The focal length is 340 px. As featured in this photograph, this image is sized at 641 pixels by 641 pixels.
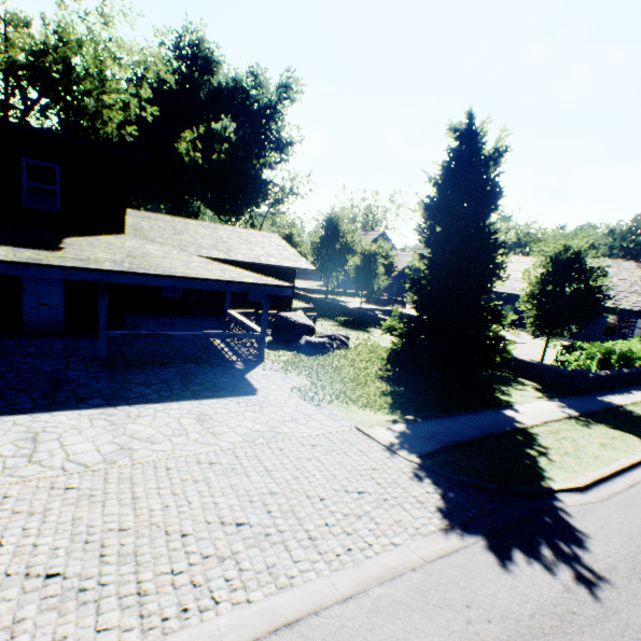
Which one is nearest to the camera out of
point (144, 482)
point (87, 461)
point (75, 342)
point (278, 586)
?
point (278, 586)

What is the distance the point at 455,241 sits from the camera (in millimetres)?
13650

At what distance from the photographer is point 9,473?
5340 millimetres

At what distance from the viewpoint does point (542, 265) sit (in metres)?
15.8

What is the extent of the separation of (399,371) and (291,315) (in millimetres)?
5520

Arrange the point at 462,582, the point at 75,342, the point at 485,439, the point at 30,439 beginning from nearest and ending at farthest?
the point at 462,582
the point at 30,439
the point at 485,439
the point at 75,342

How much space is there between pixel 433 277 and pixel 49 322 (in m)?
14.9

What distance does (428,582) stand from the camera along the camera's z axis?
14.1 ft

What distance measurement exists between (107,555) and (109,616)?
0.79m

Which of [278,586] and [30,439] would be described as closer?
[278,586]

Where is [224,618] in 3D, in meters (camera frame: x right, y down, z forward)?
(-1.01, 3.14, 3.55)

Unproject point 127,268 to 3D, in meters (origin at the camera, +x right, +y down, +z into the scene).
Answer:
(-5.40, -1.44, 9.71)

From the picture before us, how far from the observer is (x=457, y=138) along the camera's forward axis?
524 inches

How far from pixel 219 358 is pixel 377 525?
8.92m

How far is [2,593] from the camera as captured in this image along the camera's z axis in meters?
3.49

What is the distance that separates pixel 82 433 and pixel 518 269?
43.1 meters

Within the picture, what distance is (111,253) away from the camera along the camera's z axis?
1077cm

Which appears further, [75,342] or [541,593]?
[75,342]

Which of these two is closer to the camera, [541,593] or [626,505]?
[541,593]

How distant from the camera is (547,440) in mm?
8868

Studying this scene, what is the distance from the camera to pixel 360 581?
13.7ft

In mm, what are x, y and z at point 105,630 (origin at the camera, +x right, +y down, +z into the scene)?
(-2097, 3024, 3280)

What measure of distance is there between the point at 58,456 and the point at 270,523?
3981 millimetres
